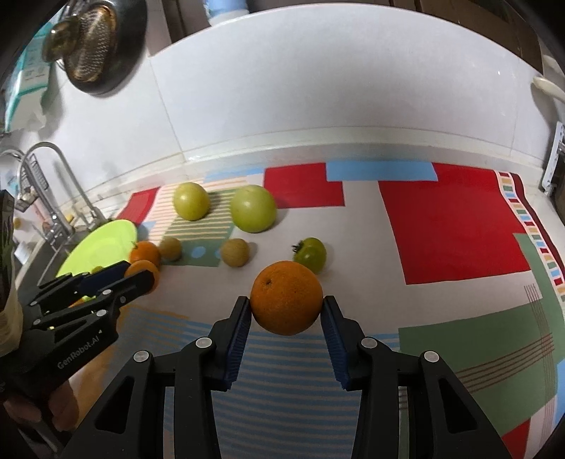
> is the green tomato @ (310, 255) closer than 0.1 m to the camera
No.
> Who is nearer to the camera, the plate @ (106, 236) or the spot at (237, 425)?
spot at (237, 425)
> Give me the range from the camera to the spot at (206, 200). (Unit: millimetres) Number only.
259
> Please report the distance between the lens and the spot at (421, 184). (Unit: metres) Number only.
0.231
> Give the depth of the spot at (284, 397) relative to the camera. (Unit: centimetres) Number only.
11.5
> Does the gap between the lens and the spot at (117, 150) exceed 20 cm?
Yes.
